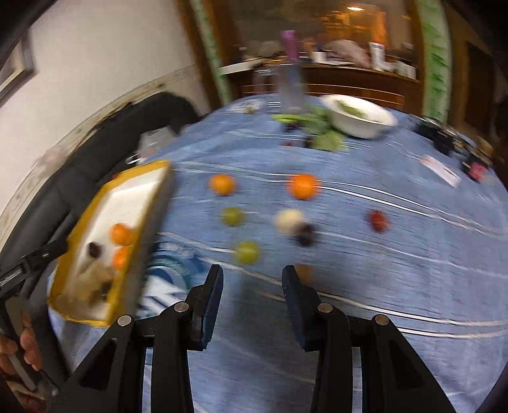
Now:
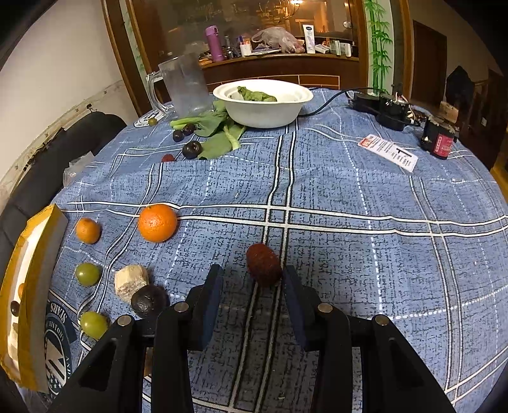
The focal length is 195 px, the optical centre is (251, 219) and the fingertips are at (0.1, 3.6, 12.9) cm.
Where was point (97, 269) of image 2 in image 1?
[242, 214]
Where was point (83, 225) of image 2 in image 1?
[222, 179]
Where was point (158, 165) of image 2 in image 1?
[285, 147]
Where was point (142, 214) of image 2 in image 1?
[298, 178]
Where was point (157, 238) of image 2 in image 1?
[306, 196]
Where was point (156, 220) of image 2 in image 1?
[308, 184]
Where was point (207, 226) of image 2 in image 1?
[339, 194]
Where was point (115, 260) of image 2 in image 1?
[259, 209]
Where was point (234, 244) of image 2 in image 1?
[359, 208]
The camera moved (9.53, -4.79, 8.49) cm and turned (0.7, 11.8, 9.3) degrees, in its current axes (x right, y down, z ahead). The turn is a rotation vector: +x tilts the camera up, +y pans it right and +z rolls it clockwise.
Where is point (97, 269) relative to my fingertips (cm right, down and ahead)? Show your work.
Same point in image 1: (242, 214)
Lens distortion: too large to triangulate
Estimated depth ≈ 14.7 cm
Right of the camera ≈ -15.5 cm
Down from the camera ≈ 5.1 cm
Offset = (right, down, depth) − fingertips = (-15.5, 5.1, 14.7) − (0.1, 3.6, 12.9) = (-15.6, 1.5, 1.8) cm
Is that point where the fingertips would close? no
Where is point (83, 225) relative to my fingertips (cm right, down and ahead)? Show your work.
Same point in image 1: (222, 179)
Lens distortion: too large to triangulate
Estimated depth ≈ 16.3 cm
Right of the camera ≈ -19.3 cm
Down from the camera ≈ 0.7 cm
Offset = (right, down, depth) − fingertips = (-19.3, 0.7, 16.3) − (0.1, 3.6, 12.9) = (-19.4, -2.9, 3.4) cm
Is that point where the fingertips would close? no
